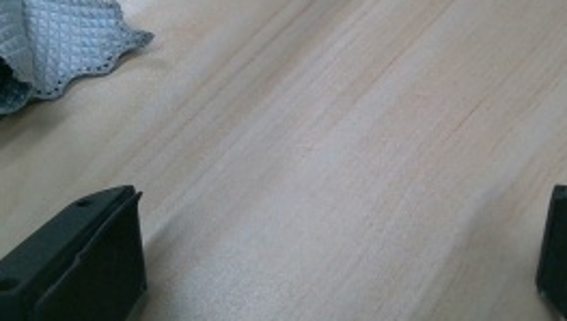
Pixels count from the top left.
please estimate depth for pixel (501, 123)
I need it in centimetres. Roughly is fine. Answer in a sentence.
Seen from the camera, pixel (501, 123) lies at a depth of 12 cm.
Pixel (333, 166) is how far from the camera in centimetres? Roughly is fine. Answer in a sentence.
Measured from the camera, pixel (333, 166) is 11 cm away.
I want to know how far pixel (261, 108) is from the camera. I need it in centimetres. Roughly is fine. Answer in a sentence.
From the lens, pixel (261, 108) is about 12 cm away.
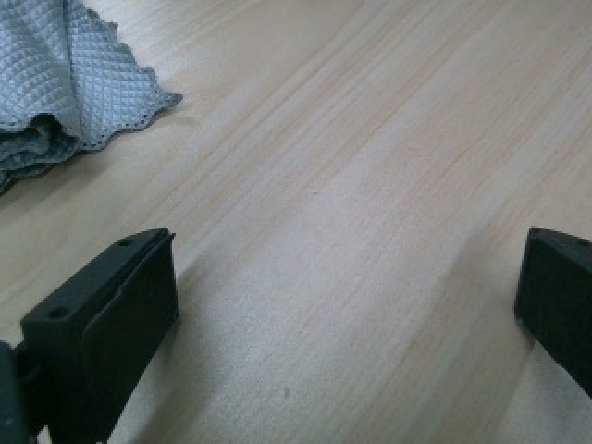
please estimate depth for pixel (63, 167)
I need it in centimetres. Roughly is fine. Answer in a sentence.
Seen from the camera, pixel (63, 167) lies at a depth of 12 cm.
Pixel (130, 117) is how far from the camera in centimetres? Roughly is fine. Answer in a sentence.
Measured from the camera, pixel (130, 117) is 13 cm away.
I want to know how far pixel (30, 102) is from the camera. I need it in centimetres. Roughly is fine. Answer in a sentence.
From the lens, pixel (30, 102) is about 11 cm away.
